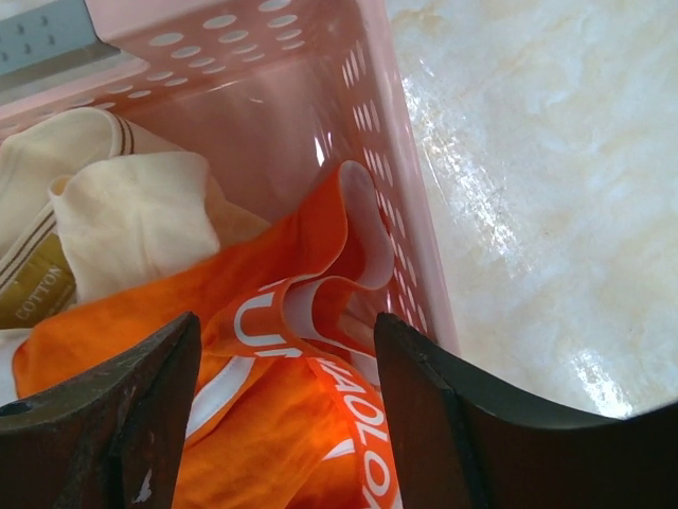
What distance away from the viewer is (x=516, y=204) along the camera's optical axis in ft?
0.66

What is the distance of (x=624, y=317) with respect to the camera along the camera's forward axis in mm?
218

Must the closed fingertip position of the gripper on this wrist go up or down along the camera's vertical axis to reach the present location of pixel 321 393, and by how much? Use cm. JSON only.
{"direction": "down", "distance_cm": 3.6}

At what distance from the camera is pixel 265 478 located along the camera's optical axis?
0.562 feet

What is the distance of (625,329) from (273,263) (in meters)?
0.17

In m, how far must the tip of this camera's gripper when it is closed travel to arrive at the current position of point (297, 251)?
0.04

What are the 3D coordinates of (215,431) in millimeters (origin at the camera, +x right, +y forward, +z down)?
(-44, 159, 63)

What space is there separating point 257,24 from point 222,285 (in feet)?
0.28

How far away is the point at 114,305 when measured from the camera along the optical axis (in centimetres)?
15.5

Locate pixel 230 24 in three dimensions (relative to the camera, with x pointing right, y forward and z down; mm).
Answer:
(-29, 119, -61)

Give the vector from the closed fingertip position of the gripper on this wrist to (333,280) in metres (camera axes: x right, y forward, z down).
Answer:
(0.014, 0.001, -0.013)

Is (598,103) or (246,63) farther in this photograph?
(598,103)

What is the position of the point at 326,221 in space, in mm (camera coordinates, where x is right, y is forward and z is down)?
(-5, 162, -12)

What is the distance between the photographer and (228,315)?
143 mm

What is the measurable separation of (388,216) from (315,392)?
7.9cm

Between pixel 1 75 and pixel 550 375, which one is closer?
pixel 1 75

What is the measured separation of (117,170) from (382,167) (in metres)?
0.09

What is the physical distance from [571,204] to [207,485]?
184 millimetres

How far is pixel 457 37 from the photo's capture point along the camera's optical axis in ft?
0.60

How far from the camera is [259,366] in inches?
6.41

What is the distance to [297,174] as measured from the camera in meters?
0.19

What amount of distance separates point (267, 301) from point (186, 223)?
44 mm

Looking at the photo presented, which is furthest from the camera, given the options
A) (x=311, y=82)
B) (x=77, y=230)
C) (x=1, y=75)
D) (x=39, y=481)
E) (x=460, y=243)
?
(x=460, y=243)

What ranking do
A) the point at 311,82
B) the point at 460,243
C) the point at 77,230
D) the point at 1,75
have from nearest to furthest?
the point at 1,75 → the point at 77,230 → the point at 311,82 → the point at 460,243

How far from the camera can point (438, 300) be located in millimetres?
120

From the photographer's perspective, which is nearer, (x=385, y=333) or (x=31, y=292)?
(x=385, y=333)

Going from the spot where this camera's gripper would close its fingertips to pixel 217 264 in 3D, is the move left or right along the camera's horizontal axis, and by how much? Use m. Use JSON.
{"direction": "left", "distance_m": 0.028}
